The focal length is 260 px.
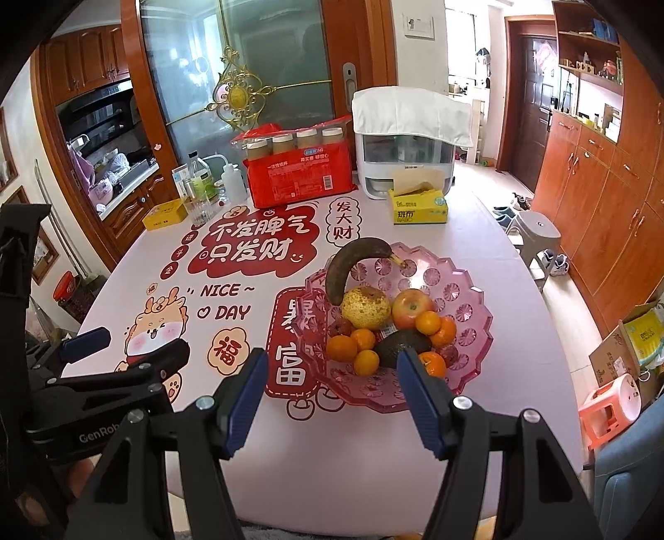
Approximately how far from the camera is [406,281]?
41.7cm

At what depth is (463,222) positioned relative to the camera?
0.560m

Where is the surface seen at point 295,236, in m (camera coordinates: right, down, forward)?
(-0.087, -0.114, 0.581)

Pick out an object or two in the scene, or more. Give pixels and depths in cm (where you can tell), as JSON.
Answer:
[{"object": "pink glass fruit bowl", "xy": [469, 283]}, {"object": "avocado", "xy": [403, 345]}, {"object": "red apple", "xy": [411, 308], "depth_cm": 34.8}, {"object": "dark banana", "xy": [353, 262], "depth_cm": 38.4}, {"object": "stool", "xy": [535, 233], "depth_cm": 99.5}, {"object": "yellow pear", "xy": [365, 308], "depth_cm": 34.7}]

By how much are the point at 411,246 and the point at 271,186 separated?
0.401 metres

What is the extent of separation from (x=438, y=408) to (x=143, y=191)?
208.1 centimetres

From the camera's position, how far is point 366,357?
30.9 centimetres

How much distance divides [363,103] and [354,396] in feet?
1.885

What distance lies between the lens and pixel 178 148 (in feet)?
2.337

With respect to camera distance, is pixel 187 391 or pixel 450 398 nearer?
pixel 450 398

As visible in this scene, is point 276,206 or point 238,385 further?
point 276,206

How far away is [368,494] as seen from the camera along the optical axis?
9.09 inches

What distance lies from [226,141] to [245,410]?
35.29 inches

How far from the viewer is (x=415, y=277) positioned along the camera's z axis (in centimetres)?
41.1

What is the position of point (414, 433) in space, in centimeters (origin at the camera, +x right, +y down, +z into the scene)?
(10.7, 19.1, 27.9)

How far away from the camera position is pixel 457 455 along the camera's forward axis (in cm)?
5.4

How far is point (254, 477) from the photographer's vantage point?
25.4 centimetres
